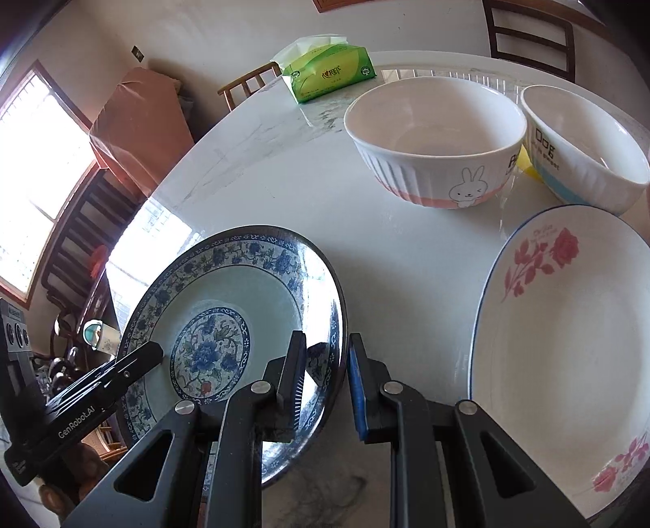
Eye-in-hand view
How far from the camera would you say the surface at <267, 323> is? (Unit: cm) 15.0cm
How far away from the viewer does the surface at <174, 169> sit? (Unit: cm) 42.2cm
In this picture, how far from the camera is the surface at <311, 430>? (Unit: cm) 9.4cm
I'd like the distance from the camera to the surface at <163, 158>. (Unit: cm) 152.9cm
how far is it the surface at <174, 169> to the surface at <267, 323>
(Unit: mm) 463mm
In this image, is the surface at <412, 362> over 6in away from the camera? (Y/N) N
